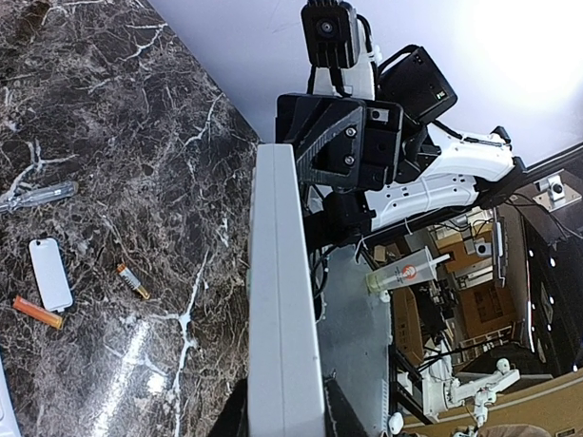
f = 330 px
Am I right that the point at (477, 121) is closer to the camera than the point at (551, 259), or not? Return a boolean. Answer: True
Where along the depth axis is the point at (113, 223), counting from the camera? Answer: Somewhere near 29.1 centimeters.
Estimate depth: the point at (79, 214). Answer: It's about 26.1 centimeters away.
Give me the range from the camera to the point at (445, 303). Answer: 364.9 centimeters from the camera.
How far does the point at (461, 223) lie from the point of view of this shot? Answer: Looks like 76.8 centimeters.
Find the distance between the point at (134, 307) and the camera. Answer: 27.9 centimeters or so.
What is the Euclidean distance between the point at (113, 223) and the point at (445, 303)? Answer: About 408.8 centimeters.
I need the actual distance from the point at (79, 214) to the point at (551, 259), not the on-screen one. Answer: Roughly 589.2 centimeters.
